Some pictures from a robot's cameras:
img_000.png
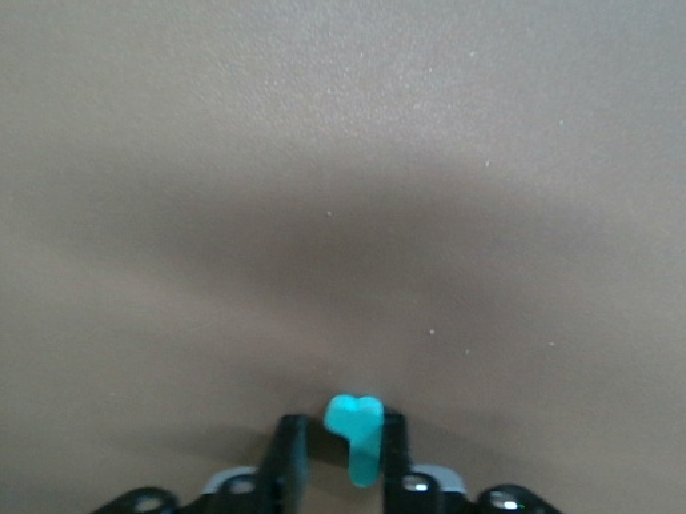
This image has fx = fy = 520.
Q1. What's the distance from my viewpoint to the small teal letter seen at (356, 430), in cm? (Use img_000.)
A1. 14.8 cm

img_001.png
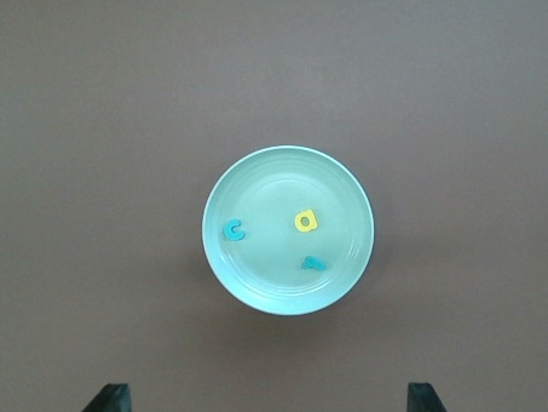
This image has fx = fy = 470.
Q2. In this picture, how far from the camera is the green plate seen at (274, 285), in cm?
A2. 56.6 cm

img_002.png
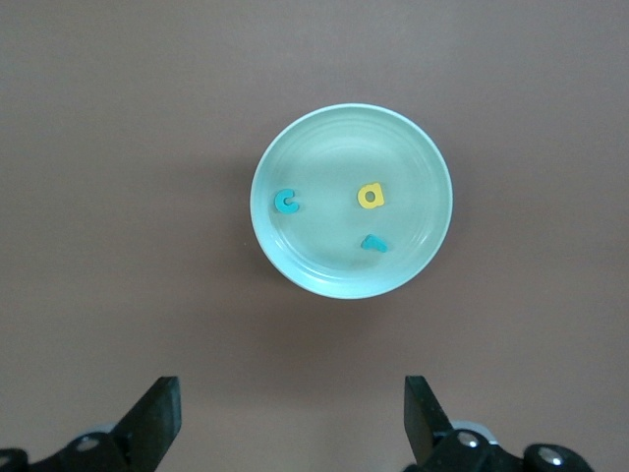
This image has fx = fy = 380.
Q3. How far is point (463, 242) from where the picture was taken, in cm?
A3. 40.8 cm

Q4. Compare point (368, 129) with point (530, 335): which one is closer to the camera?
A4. point (368, 129)

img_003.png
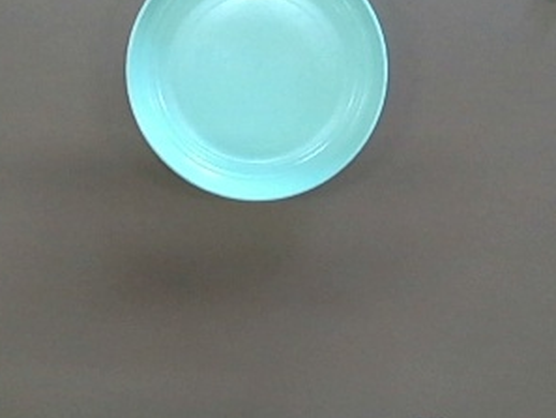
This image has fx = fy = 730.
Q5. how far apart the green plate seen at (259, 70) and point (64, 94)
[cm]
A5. 15.5 cm

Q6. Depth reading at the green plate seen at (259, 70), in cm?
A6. 56.2 cm

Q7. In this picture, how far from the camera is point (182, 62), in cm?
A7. 55.7 cm

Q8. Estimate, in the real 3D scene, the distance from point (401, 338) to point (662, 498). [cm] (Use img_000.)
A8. 9.8 cm

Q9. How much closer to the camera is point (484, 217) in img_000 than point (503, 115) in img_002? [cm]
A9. 22.3 cm

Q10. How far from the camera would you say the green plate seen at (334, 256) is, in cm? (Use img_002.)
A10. 41.0 cm

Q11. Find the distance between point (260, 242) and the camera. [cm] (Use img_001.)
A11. 56.2 cm

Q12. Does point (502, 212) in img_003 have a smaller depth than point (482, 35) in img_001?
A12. no

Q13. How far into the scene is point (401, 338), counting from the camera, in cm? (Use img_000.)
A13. 14.9 cm

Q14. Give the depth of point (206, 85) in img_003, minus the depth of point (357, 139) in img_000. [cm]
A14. 42.4 cm

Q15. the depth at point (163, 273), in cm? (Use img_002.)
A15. 42.2 cm

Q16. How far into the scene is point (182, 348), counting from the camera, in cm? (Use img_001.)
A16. 58.4 cm

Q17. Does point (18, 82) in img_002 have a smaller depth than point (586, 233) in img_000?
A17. no

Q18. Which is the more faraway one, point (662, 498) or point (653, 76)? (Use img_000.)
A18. point (662, 498)

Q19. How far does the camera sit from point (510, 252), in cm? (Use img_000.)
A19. 14.3 cm

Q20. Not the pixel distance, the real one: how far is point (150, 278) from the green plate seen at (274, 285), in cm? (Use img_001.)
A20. 15.1 cm

